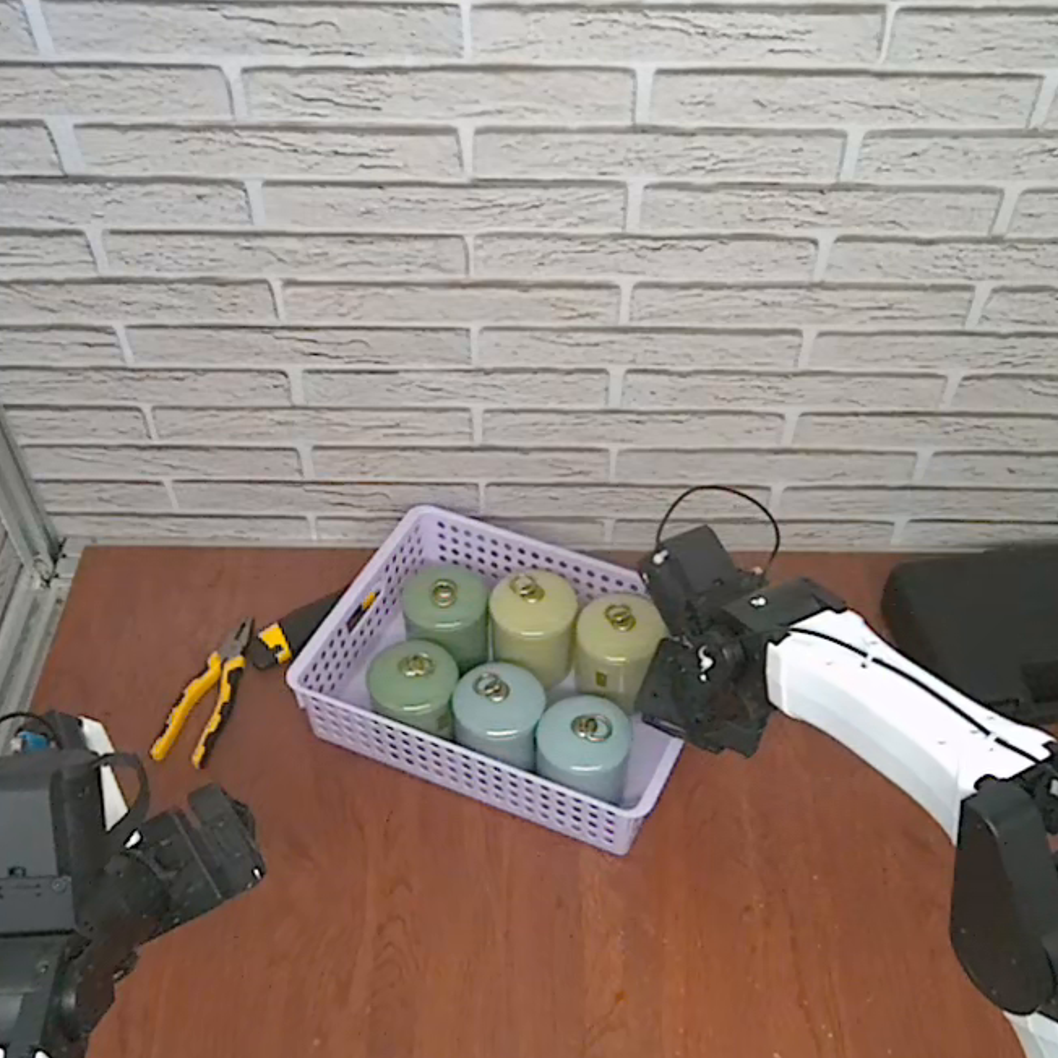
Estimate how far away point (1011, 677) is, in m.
1.054
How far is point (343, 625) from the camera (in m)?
1.073
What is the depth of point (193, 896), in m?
0.690
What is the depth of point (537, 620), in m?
1.064
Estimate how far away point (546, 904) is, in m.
0.977
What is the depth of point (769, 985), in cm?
93.5
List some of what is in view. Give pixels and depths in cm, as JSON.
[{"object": "yellow black pliers", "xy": [247, 648], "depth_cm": 112.8}]
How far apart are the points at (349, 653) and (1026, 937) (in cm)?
68.3
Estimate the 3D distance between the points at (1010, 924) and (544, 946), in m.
0.449
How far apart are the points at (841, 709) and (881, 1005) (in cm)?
35.1
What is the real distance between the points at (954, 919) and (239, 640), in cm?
73.8
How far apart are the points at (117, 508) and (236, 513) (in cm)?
12.4
